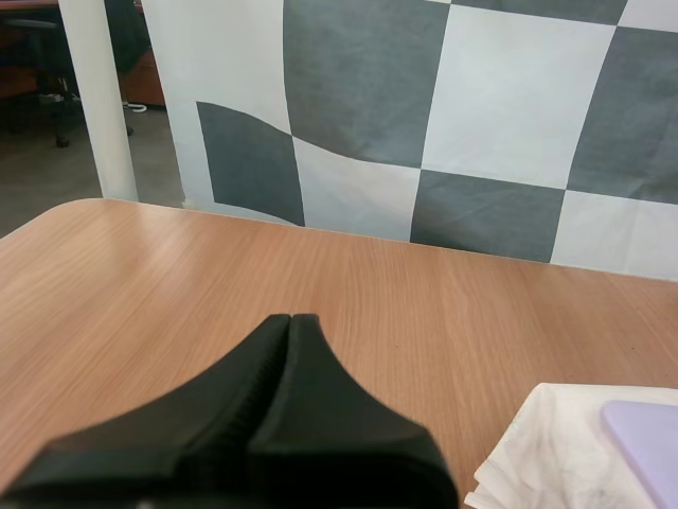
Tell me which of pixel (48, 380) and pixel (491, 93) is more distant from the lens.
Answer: pixel (491, 93)
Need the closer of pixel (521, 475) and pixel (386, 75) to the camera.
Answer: pixel (521, 475)
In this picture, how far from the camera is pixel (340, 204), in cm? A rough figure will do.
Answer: 47
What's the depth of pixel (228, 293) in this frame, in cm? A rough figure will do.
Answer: 35
